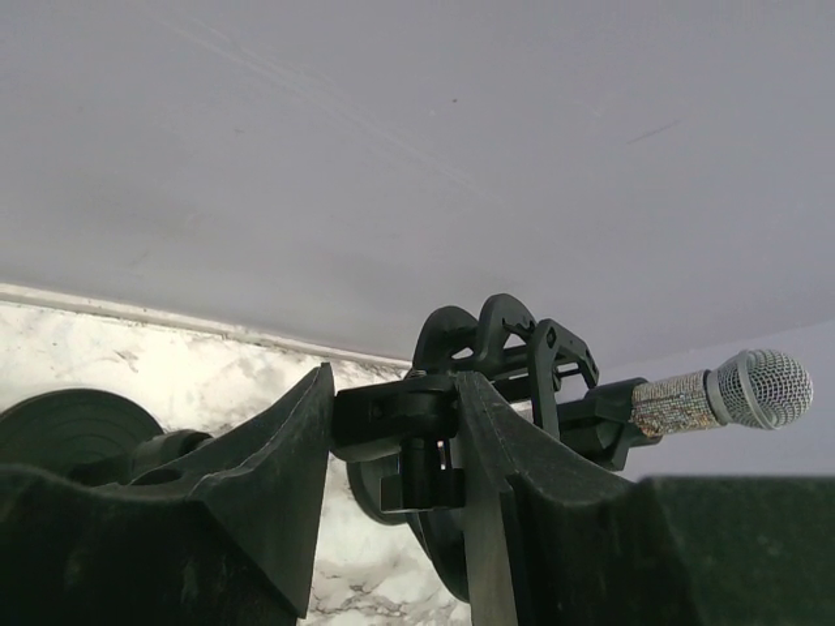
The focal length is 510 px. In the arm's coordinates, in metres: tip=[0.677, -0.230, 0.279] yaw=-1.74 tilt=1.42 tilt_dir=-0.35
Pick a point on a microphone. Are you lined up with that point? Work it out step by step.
Microphone: at (761, 387)
Spot straight below the gripper: (114, 468)
Gap right in the picture ≈ 0.253 m
Gap up in the picture ≈ 0.049 m
Picture right, in the arm's axes = (cos(yaw), sin(yaw)) = (cos(-1.74), sin(-1.74)) = (-0.168, -0.986)
Picture up, in the arm's axes = (-sin(yaw), cos(yaw)) = (0.986, -0.168)
Move = gap right × picture right + gap up × picture up = 0.253 × (-0.168, -0.986) + 0.049 × (0.986, -0.168) = (0.006, -0.258) m
New position = tip + move = (0.677, -0.230) + (0.006, -0.258) = (0.683, -0.488) m
Length of the move = √(0.006² + (-0.258)²) = 0.258 m
Lined up (within 0.02 m)? 0.258 ≥ 0.02, so no
